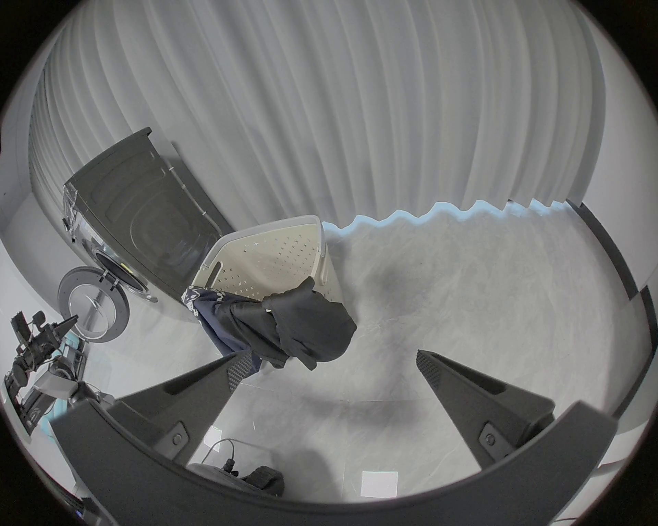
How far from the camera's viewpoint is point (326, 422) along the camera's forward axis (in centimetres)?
41.8

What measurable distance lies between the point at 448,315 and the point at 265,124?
0.94 meters

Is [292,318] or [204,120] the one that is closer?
[292,318]

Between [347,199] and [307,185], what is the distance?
19.8 centimetres

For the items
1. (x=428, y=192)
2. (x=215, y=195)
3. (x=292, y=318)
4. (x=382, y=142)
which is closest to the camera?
(x=292, y=318)

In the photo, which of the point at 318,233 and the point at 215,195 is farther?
the point at 215,195

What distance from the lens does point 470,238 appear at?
0.68 metres

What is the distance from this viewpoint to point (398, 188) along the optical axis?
0.75m

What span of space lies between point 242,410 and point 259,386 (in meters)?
0.12

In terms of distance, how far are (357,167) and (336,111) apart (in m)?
0.25

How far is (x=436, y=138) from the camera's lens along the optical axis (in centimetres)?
52.9

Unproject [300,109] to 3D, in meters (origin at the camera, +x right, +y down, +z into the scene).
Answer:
(-0.106, -0.554, 0.518)

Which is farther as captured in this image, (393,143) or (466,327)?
(393,143)

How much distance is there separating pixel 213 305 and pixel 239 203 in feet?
2.33

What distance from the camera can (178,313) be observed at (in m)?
0.71

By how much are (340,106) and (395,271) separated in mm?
674

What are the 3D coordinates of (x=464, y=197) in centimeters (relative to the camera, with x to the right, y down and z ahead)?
(64.5, -31.4, 69.6)

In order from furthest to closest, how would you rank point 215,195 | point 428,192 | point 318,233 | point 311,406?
point 215,195 > point 428,192 > point 311,406 > point 318,233

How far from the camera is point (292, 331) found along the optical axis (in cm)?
32.6

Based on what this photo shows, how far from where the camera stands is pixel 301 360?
1.232ft

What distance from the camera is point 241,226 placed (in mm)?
971

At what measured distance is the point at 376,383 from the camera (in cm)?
46.2

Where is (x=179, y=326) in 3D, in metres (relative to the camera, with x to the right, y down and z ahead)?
(-0.892, 0.379, 0.831)
